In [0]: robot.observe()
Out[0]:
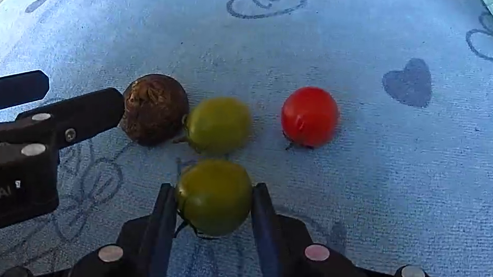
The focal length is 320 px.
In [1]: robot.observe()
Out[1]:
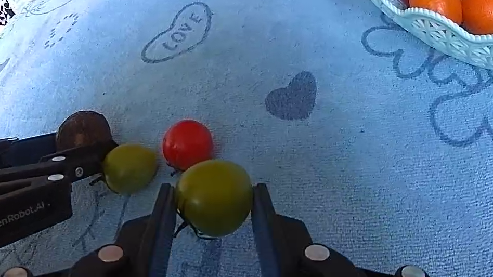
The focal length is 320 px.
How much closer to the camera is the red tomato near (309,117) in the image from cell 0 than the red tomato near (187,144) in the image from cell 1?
0.030 meters.
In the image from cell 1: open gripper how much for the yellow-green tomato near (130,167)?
About 0.031 meters.
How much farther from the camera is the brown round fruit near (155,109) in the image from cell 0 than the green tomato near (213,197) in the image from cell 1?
0.050 meters.
